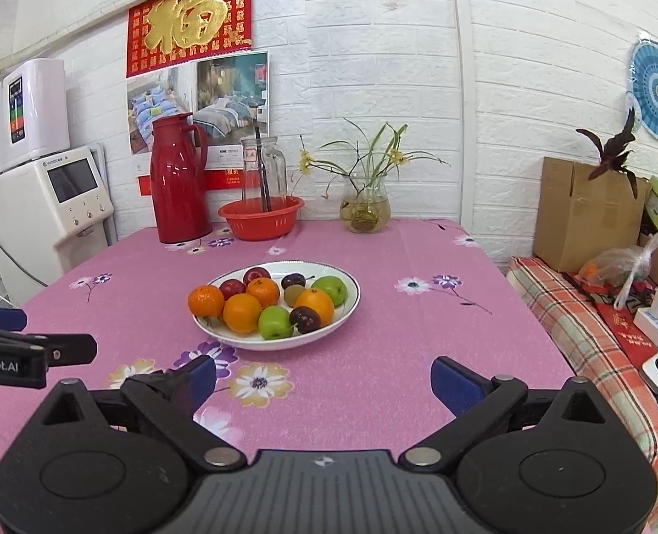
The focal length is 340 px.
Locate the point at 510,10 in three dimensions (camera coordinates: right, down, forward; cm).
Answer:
(43.1, -61.2, 55.2)

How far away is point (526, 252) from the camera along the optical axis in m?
0.787

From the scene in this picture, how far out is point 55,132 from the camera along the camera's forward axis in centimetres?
64.4

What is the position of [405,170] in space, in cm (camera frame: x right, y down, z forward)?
(17.5, -22.2, 75.0)

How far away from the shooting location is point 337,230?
0.727 m

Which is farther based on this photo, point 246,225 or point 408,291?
point 246,225

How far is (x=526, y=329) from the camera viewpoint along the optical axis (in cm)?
35.1

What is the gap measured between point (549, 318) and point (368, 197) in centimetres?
43.1

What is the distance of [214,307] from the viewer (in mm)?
354

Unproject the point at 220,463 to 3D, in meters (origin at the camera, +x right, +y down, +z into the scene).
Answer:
(-0.020, 0.036, 0.052)

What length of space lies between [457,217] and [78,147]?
1.090 metres

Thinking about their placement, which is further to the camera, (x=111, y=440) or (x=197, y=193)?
(x=197, y=193)

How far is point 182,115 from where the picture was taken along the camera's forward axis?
65.4 centimetres

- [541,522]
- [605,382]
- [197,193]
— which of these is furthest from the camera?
[197,193]

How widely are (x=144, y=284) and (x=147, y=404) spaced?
0.528 m

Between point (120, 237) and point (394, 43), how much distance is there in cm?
91.0

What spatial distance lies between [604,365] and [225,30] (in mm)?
989

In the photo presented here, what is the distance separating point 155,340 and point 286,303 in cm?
17.2

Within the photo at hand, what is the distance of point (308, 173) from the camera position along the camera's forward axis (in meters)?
0.674

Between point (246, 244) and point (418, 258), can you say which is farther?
point (246, 244)

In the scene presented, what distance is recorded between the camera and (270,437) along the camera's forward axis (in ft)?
0.807

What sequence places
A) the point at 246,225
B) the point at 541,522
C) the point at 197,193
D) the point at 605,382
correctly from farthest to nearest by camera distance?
1. the point at 197,193
2. the point at 246,225
3. the point at 605,382
4. the point at 541,522

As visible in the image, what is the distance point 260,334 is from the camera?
1.206 feet
